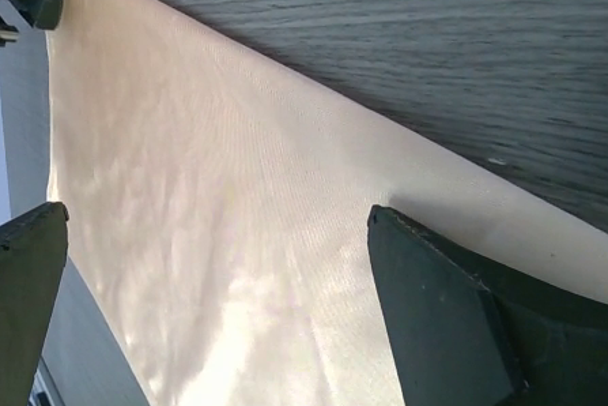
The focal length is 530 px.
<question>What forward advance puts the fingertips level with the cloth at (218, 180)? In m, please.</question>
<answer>~0.058m.</answer>
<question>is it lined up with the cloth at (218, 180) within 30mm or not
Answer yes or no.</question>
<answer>No.</answer>
